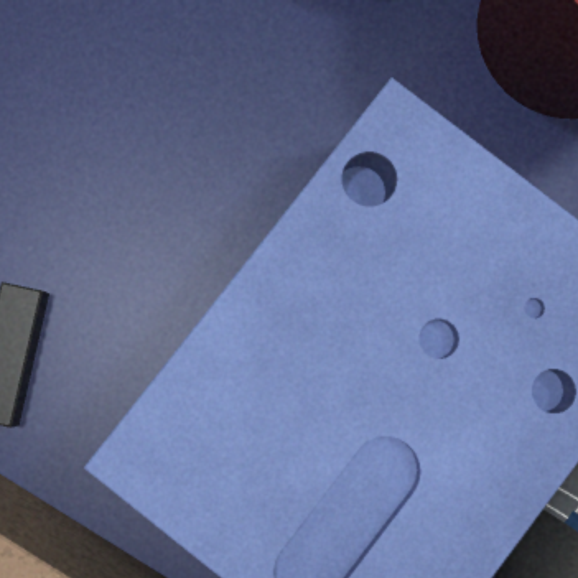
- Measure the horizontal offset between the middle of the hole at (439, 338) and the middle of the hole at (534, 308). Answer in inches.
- About 1.2 inches
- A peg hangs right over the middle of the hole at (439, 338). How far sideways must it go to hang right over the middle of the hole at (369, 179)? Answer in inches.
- About 2.0 inches
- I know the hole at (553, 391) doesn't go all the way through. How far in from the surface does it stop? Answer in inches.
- About 0.4 inches
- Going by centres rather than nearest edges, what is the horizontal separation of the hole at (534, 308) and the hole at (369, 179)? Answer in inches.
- About 2.4 inches
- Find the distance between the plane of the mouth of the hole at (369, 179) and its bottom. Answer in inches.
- About 0.8 inches
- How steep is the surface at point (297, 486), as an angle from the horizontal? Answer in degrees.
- About 0°
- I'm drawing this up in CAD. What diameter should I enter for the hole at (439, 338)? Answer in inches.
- About 0.5 inches
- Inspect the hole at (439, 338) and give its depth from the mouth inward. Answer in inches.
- About 0.3 inches
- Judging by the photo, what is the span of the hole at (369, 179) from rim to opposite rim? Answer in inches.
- About 0.7 inches
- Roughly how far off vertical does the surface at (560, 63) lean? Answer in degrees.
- About 7°
